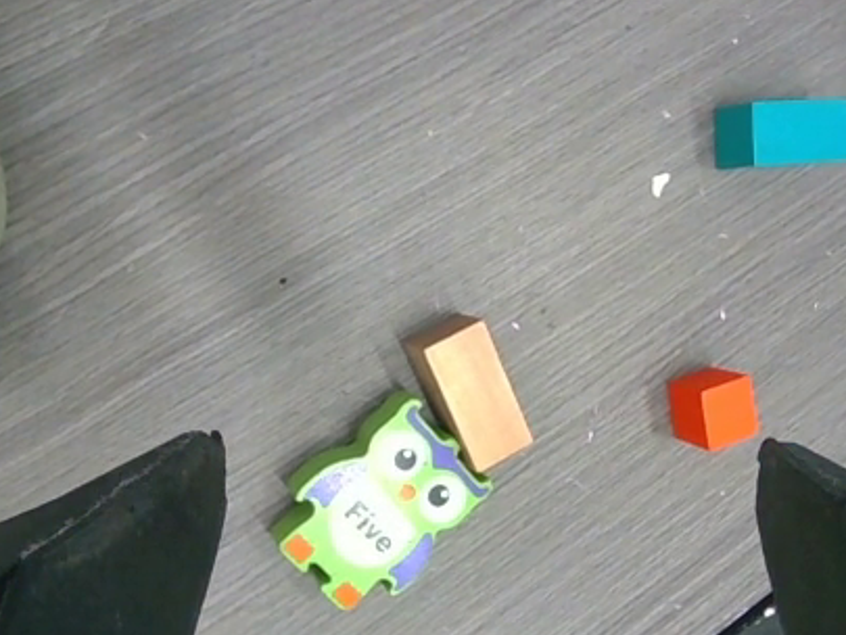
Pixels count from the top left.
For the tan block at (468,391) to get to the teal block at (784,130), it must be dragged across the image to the right.
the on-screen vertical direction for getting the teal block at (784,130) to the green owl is down
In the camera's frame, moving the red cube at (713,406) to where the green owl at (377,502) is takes 12.7 cm to the left, 3.1 cm down and 4.2 cm back.
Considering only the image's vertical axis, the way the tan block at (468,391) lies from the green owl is up.
